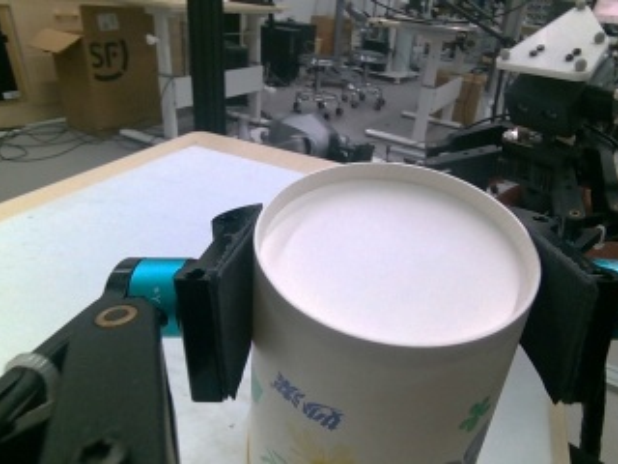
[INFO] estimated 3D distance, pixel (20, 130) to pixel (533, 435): 2795 mm
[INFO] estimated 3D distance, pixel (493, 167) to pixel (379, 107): 3501 mm
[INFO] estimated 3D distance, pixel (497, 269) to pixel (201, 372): 61 mm
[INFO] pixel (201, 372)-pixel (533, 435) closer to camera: Pixel (201, 372)
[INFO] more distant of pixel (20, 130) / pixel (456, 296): Pixel (20, 130)
